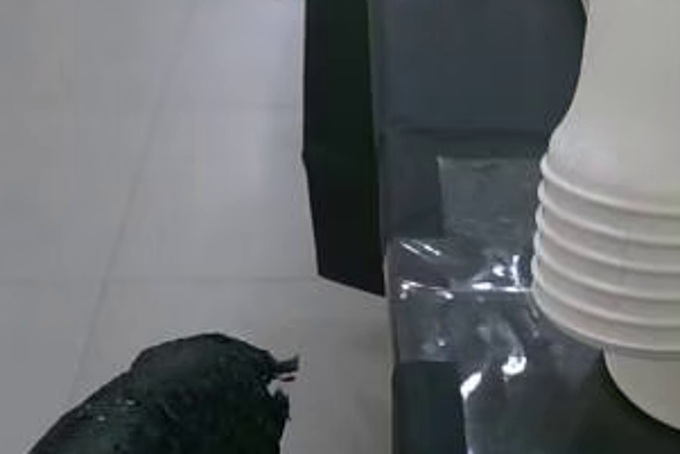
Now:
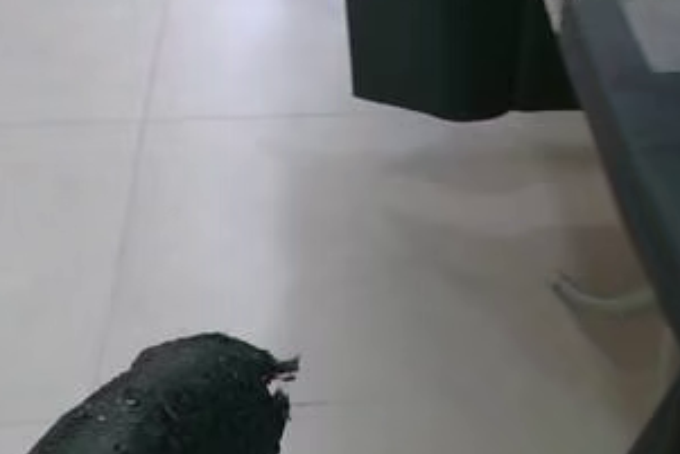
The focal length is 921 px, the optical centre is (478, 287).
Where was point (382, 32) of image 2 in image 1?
[343, 217]
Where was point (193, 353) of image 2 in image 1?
on the gripper
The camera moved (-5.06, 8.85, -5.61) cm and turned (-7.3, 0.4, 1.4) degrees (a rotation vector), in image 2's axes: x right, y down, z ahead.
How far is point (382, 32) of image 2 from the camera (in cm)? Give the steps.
In image 1: (343, 217)
Lens distortion: small
With the camera's turn undone = (343, 217) rotated by (7.3, -0.4, -1.4) degrees = (331, 101)
Parallax in y = 101 - 32 = 69 px
Pixels from centre = 101 - 287 = -186 px
Depth = (focal length * move down - pixels from centre * move ahead) / parallax = (921 * 8.85 - (-186) * (-5.61)) / 69 = (8150.85 - 1043.46) / 69 = 7107.39 / 69 = 103.0 cm
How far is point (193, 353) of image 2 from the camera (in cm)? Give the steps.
In image 1: it moves with the camera, so can't triangulate
Depth by eye ≈ 8.9 cm
